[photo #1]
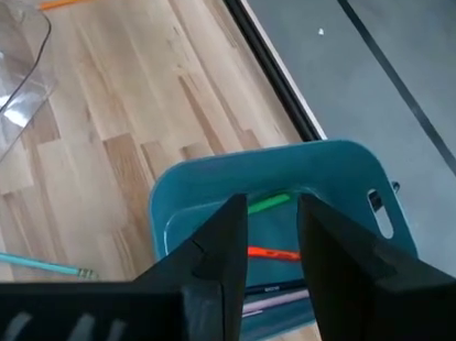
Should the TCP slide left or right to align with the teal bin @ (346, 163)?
Right

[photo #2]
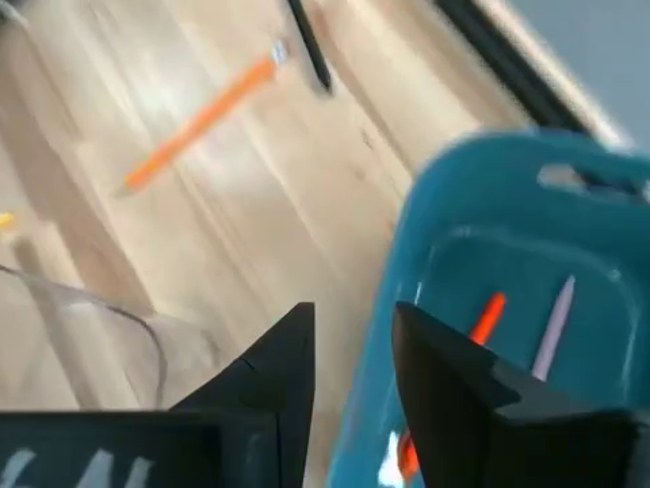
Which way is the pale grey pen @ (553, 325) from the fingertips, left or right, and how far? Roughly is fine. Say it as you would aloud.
Six inches right

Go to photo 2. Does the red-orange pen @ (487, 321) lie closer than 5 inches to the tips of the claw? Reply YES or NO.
NO

